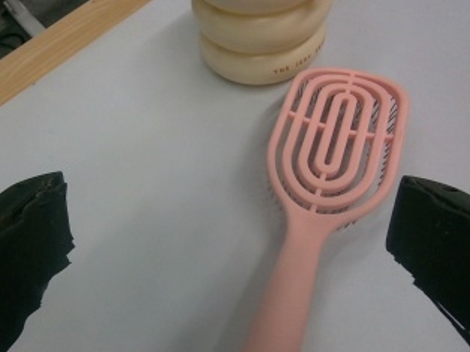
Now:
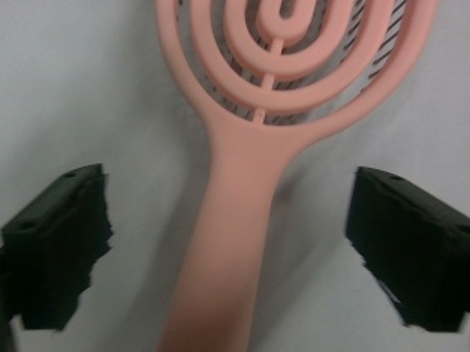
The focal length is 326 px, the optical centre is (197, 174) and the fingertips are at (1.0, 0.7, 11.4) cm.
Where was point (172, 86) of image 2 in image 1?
[267, 193]
